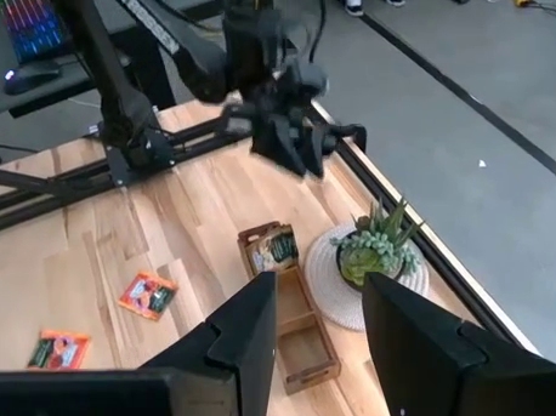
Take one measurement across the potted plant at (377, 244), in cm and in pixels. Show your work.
Real span ≈ 12.2 cm
Edge pixels: (336, 259), (417, 231)
Apparent span = √((417 − 336)² + (259 − 231)²) = 86 px
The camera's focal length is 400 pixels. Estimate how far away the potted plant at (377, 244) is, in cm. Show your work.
Depth = focal length × real span / apparent span = 400 × 12.2 / 86 = 56.7 cm
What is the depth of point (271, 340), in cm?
9.1
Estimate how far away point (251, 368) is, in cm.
6.9
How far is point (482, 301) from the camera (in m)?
0.589
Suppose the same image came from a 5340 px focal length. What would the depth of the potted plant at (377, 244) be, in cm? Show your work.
Depth = focal length × real span / apparent span = 5340 × 12.2 / 86 = 757.5 cm
